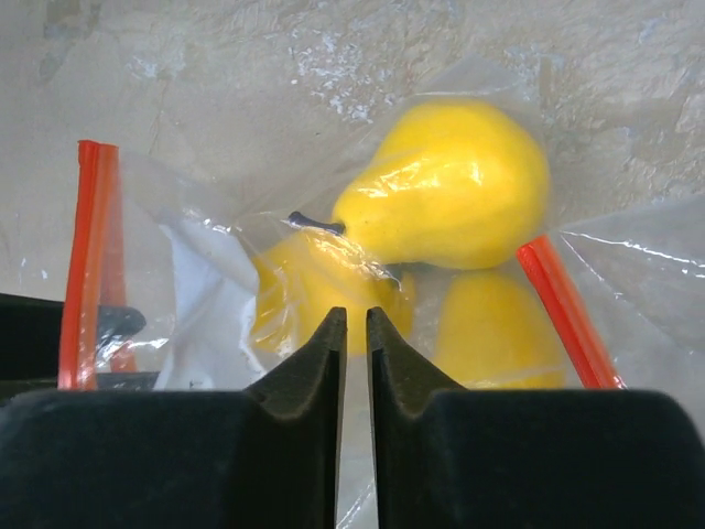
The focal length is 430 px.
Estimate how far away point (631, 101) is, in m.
0.195
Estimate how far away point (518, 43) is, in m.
0.203
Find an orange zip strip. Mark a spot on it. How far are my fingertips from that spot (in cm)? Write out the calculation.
Where the fingertips would meet: at (356, 316), depth ≈ 15.0 cm
Orange zip strip: at (542, 265), depth ≈ 13.9 cm
Forward = object depth - fingertip depth = 13.9 - 15.0 = -1.1 cm
Right of the fingertips ≈ 6.0 cm
Down from the fingertips ≈ -1.8 cm
Total distance = √(forward² + right² + down²) = √((-1.1)² + 6.0² + (-1.8)²) = 6.4 cm
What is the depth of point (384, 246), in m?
0.167
